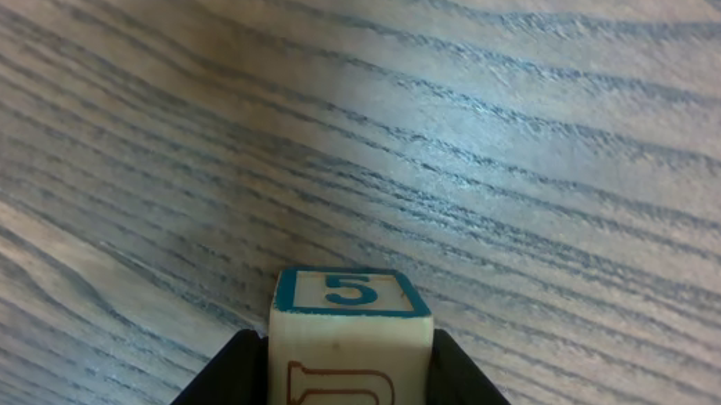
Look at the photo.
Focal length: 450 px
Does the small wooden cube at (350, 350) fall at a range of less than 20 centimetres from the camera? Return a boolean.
true
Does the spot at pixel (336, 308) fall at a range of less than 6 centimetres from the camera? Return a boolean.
false
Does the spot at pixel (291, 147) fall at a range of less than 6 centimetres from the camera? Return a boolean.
false
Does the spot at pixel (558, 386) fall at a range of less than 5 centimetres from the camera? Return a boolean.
false
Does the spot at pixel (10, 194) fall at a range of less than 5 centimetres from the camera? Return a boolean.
false
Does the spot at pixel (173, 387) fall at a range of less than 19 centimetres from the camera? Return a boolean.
true
